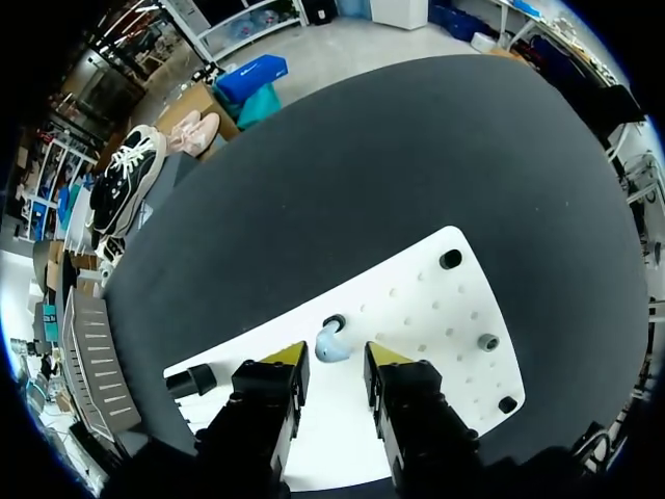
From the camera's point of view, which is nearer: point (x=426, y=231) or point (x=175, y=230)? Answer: Point (x=426, y=231)
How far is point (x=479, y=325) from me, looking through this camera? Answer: Approximately 116 mm
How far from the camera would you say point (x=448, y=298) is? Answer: Approximately 123 mm
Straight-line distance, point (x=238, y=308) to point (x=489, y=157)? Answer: Approximately 240 mm
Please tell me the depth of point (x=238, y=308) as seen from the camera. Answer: Approximately 155 mm
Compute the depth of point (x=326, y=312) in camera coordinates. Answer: Approximately 135 mm
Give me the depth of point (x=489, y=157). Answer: Approximately 137 mm
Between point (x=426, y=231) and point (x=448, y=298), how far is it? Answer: Approximately 47 mm
